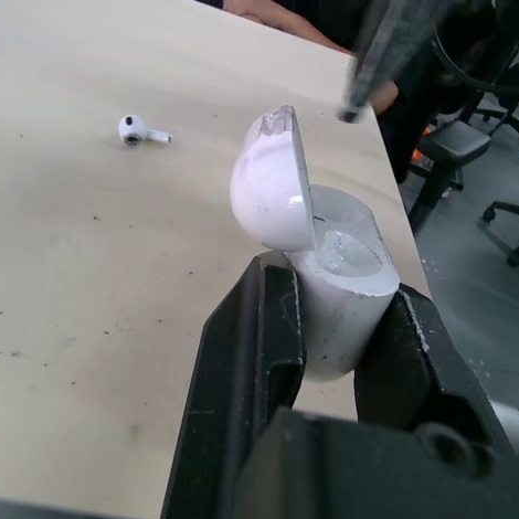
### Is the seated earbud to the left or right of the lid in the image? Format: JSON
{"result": "left"}

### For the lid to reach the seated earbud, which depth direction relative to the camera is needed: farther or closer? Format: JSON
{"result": "farther"}

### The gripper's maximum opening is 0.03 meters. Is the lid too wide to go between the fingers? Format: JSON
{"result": false}

